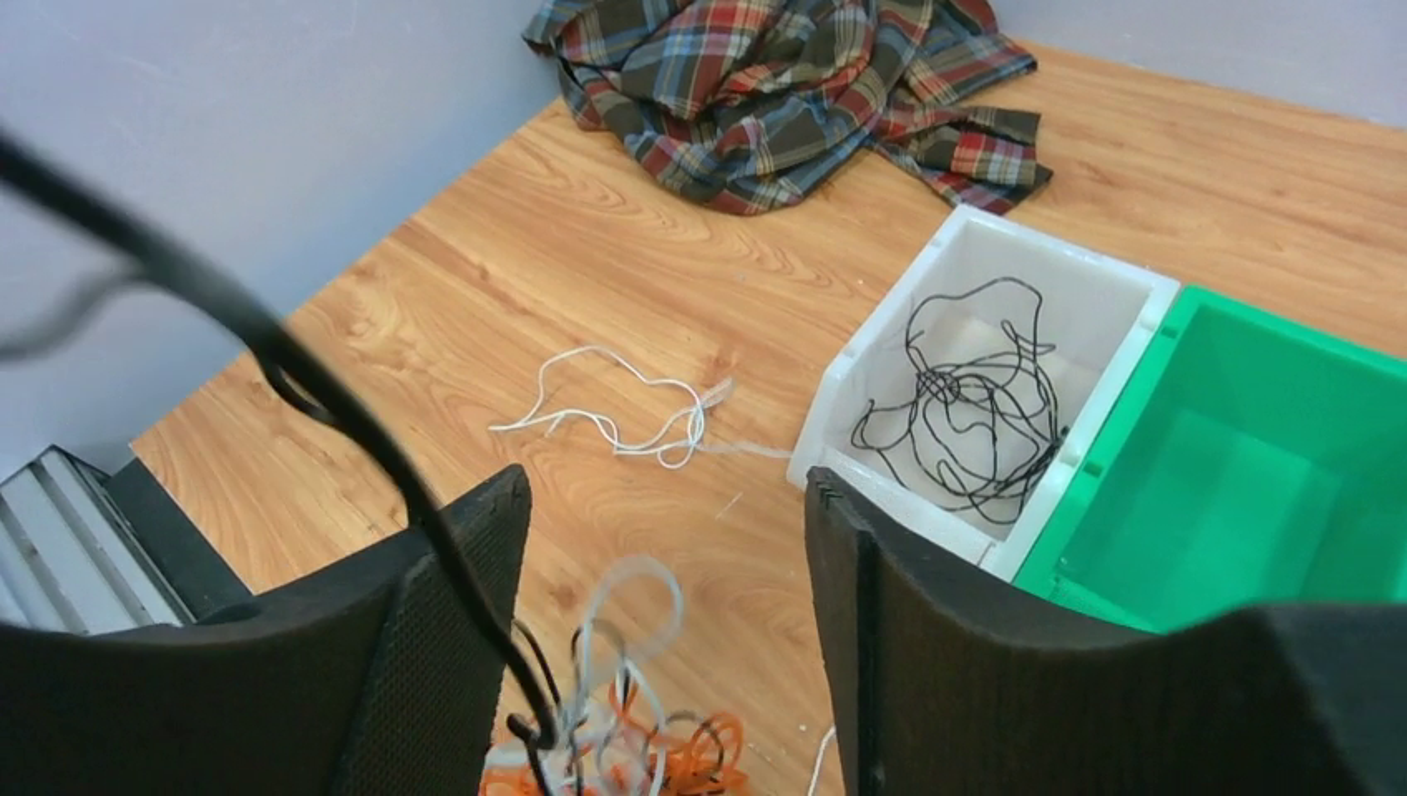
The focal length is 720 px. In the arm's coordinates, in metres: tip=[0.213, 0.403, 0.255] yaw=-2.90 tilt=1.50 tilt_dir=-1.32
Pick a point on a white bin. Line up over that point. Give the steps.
White bin: at (830, 398)
Where the gripper would land: (765, 727)
Error right in the image ≈ 0.047 m
Error up in the image ≈ 0.137 m
Image right, in the arm's axes = (cos(yaw), sin(yaw)) = (cos(-2.90), sin(-2.90)) = (-0.971, -0.239)
Image up, in the arm's axes = (-sin(yaw), cos(yaw)) = (0.239, -0.971)
Move = error right * image right + error up * image up = 0.047 * (-0.971, -0.239) + 0.137 * (0.239, -0.971) = (-0.013, -0.144) m
Target = tip + move = (0.213, 0.403) + (-0.013, -0.144) = (0.200, 0.259) m
Length of the move = sqrt((-0.013)^2 + (-0.144)^2) = 0.145 m
Lined up already (within 0.02 m)? 0.145 >= 0.02, so no
